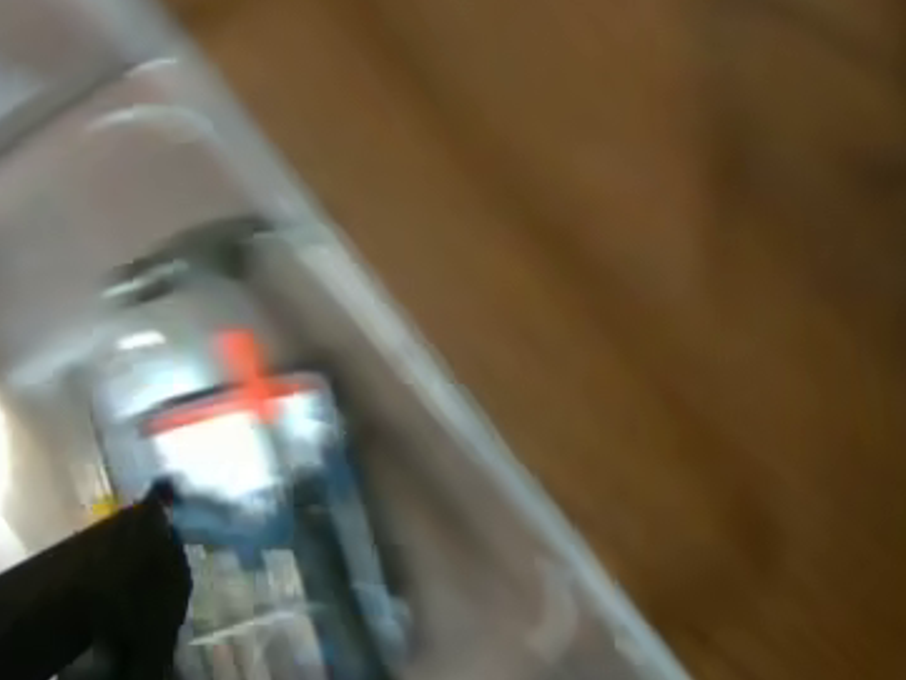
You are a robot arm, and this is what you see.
gripper pushed 10 cm where it points... still short of the container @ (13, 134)? Yes.
How far to the left or right of where the gripper is pointing is the container? 20.8 cm left.
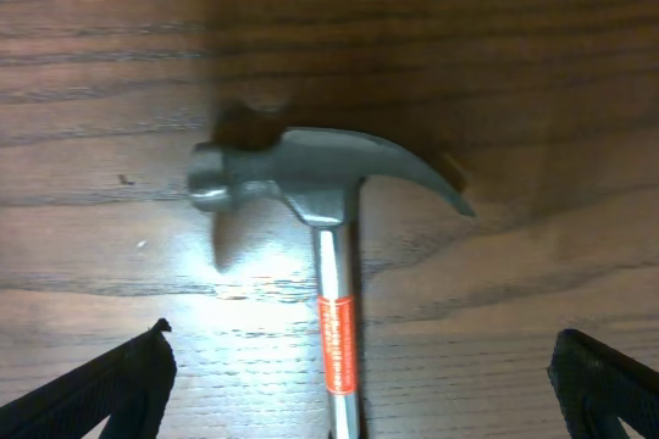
How far to the left or right of where the gripper is pointing is the hammer? 1.2 cm left.
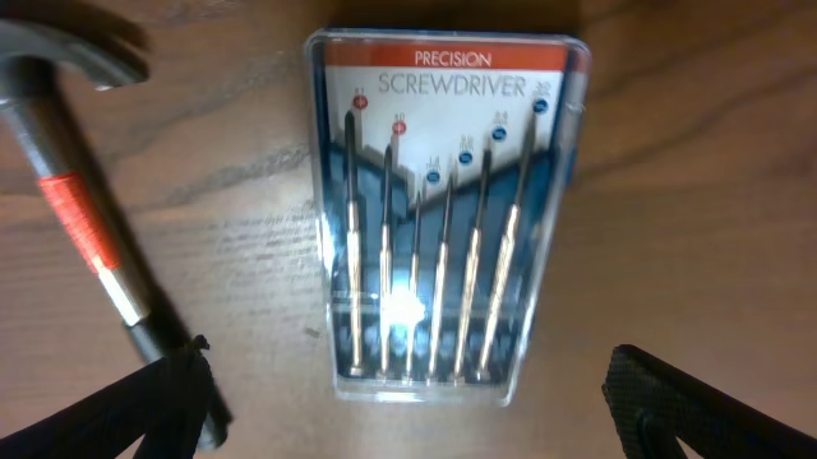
How far to the left or right of where the gripper is pointing is the screwdriver-set case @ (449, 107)? 1.3 cm right.
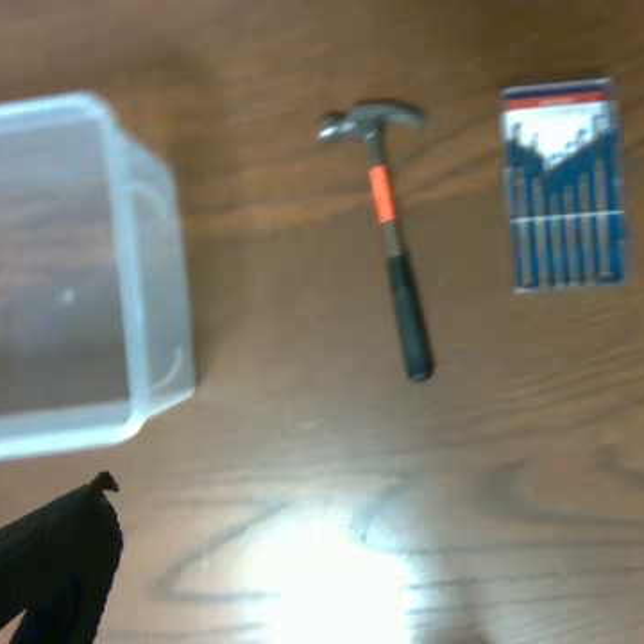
How far to the left or right of where the gripper is pointing is the hammer? 2.0 cm left.
